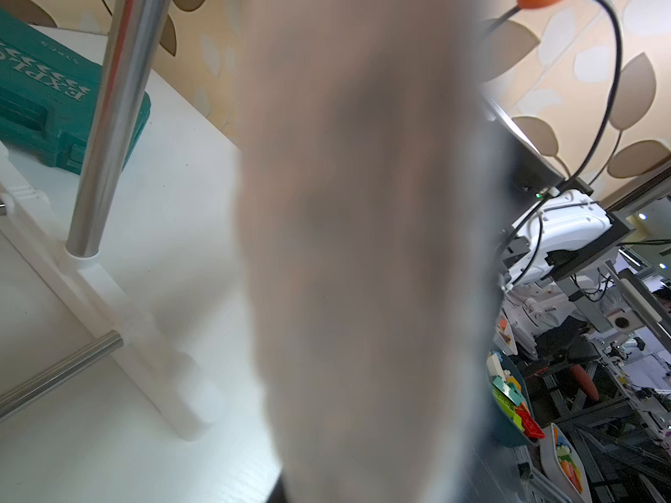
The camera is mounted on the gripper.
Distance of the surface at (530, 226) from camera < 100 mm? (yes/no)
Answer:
no
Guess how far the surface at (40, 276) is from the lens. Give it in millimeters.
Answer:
273 mm
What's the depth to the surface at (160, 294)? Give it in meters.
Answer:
0.340 m
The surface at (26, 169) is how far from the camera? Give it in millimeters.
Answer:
324 mm
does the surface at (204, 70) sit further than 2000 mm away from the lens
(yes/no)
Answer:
no
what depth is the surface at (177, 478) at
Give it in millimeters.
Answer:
253 mm
